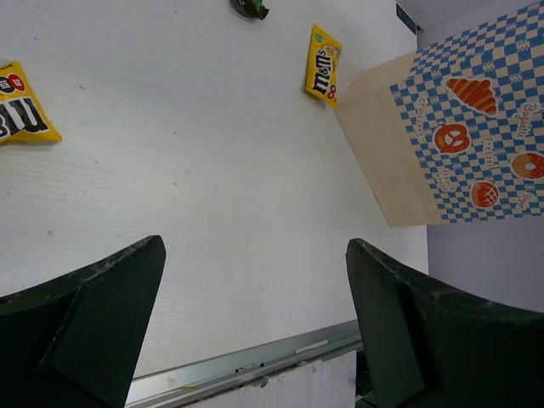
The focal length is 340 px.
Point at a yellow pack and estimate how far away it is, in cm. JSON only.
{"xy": [25, 123], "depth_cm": 24.4}
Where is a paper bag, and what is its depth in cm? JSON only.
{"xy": [443, 123], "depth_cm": 48.3}
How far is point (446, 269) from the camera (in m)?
0.819
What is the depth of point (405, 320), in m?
0.086
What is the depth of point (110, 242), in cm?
30.5
